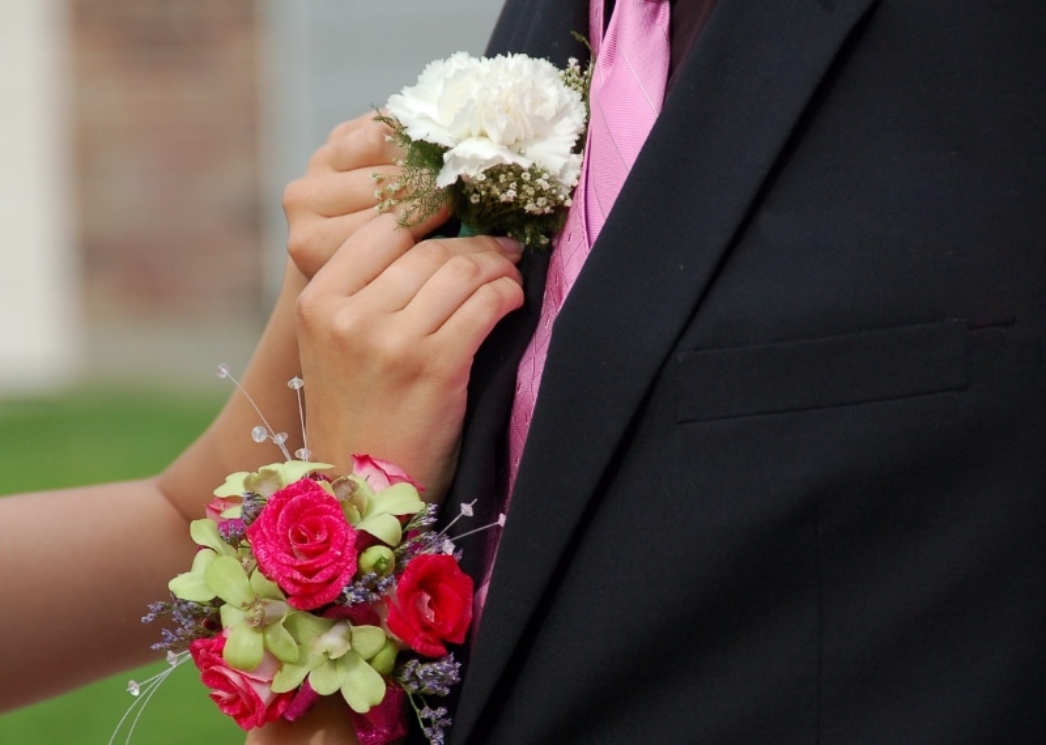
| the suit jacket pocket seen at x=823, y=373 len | 95mm |
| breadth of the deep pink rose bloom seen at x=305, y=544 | 37mm |
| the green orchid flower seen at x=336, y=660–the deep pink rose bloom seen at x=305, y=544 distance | 45mm |
